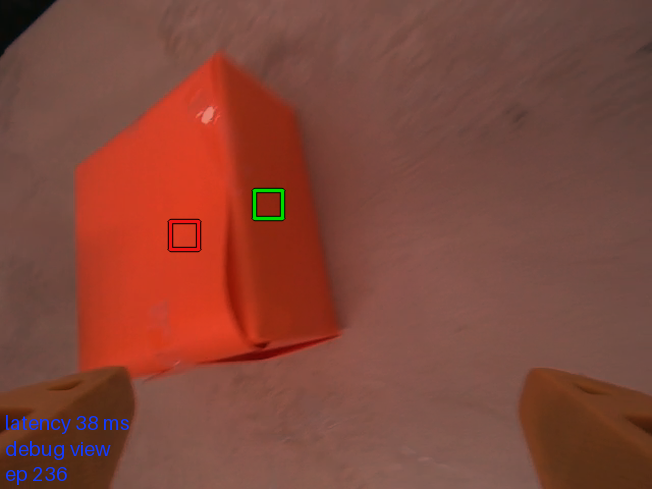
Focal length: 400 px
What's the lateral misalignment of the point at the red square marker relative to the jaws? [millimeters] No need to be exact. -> 71 mm left
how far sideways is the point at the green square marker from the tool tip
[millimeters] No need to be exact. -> 31 mm left
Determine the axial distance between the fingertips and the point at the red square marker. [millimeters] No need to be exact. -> Roughly 111 mm
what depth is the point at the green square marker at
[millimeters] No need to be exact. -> Roughly 208 mm
